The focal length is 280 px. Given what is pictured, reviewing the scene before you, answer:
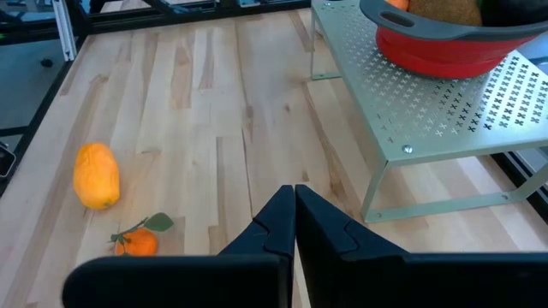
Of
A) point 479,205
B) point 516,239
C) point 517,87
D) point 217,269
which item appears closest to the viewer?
point 217,269

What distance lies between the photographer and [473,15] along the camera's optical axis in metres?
0.249

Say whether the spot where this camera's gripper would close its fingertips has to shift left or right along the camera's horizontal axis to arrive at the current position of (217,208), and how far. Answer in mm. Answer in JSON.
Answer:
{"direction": "left", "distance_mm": 84}

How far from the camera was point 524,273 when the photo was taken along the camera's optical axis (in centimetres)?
3.4

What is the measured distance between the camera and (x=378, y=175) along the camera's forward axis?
0.274m

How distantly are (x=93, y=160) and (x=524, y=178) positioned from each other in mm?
580

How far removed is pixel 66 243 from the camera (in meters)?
0.355

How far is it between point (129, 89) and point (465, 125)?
55.6 centimetres

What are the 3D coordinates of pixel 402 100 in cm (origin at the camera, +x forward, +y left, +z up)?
(29.6, -13.8, 5.6)

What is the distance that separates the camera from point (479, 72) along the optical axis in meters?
0.288

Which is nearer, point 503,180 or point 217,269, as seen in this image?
point 217,269

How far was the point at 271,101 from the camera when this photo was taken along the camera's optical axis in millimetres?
505

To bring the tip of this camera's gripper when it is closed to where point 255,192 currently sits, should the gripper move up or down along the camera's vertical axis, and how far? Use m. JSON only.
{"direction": "down", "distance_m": 0.036}

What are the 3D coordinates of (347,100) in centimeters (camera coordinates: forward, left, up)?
(49.7, -13.4, 9.3)

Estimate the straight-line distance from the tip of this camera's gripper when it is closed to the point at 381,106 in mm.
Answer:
221

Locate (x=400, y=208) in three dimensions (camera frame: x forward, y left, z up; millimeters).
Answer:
(365, -168, -73)

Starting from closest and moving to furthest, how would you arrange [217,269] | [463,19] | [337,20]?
[217,269], [463,19], [337,20]

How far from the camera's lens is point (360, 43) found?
1.203 feet

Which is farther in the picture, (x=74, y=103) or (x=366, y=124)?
(x=74, y=103)

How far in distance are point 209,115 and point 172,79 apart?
0.143 metres

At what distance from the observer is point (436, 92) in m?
0.300

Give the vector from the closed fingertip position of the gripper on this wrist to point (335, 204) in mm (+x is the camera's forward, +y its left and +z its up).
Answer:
(263, -73, -51)

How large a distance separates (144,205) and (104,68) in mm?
382

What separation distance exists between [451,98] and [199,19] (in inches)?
24.77

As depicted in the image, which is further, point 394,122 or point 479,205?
point 479,205

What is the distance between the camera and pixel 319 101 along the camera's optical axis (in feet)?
1.637

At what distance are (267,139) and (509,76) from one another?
12.38 inches
